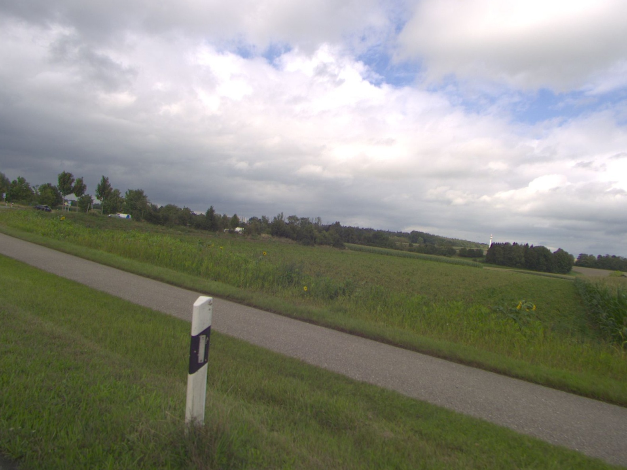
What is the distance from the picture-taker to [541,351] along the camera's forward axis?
745 cm

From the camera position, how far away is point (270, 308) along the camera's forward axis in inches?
359

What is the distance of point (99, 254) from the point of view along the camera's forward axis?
14694mm

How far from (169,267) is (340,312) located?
22.7 ft

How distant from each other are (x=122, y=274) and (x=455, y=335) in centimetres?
933

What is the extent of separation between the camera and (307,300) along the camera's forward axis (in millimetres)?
10391

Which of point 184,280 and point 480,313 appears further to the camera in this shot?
point 184,280

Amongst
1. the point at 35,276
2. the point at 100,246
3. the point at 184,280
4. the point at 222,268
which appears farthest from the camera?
the point at 100,246

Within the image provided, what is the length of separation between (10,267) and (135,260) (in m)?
4.49

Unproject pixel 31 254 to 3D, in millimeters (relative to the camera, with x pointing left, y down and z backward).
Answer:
(9569, 656, -13228)

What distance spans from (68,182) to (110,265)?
6508 centimetres

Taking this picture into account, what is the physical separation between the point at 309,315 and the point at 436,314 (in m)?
3.08

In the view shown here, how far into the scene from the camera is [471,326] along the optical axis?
811 centimetres

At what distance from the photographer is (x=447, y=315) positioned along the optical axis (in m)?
9.40

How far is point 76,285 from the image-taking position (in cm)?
855

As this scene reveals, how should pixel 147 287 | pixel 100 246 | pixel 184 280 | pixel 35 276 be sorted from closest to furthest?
pixel 35 276 → pixel 147 287 → pixel 184 280 → pixel 100 246

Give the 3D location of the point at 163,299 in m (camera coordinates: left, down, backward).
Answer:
(3.29, 1.37, -8.53)

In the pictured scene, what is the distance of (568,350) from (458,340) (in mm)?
1986

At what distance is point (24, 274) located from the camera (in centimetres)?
873

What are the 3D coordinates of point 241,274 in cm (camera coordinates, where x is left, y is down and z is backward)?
(228, 122, -1241)

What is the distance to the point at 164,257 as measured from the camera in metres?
13.8

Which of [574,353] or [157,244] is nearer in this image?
[574,353]

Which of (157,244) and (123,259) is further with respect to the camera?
(157,244)
